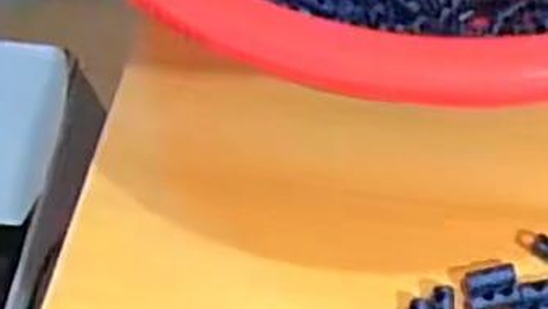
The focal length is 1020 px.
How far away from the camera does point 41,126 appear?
2.416ft

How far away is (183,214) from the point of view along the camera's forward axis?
42.9 centimetres

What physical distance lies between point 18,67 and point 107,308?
0.369 m

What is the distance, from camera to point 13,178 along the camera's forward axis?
0.764m

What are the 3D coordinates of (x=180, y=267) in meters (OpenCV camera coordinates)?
(-0.036, 0.044, 0.398)

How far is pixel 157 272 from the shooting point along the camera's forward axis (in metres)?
0.397

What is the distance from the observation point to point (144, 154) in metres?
0.426

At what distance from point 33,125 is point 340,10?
0.388 m

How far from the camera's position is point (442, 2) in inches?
16.40

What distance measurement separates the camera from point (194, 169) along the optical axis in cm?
43.3

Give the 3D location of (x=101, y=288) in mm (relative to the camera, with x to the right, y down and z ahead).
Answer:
(-65, 51, 394)

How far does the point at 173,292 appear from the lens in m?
0.394

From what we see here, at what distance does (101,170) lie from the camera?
1.381ft

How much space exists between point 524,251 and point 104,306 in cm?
15.9

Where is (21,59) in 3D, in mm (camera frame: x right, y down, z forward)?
(-171, -65, 720)
